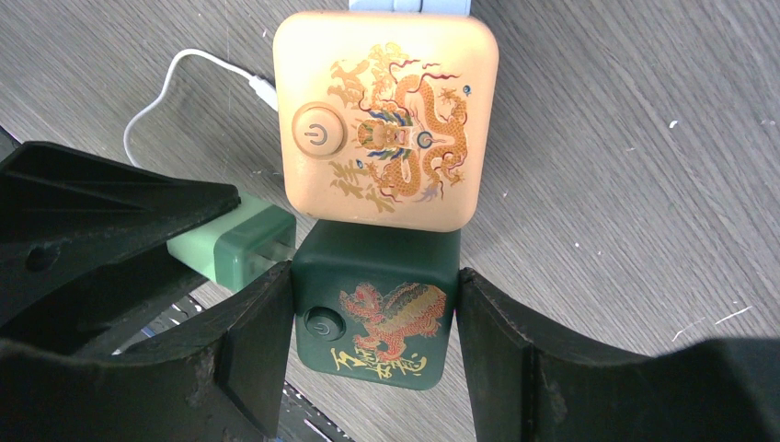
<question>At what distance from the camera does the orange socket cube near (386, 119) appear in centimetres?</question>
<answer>10.0 centimeters.</answer>
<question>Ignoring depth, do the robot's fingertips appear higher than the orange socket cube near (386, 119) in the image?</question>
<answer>No.</answer>
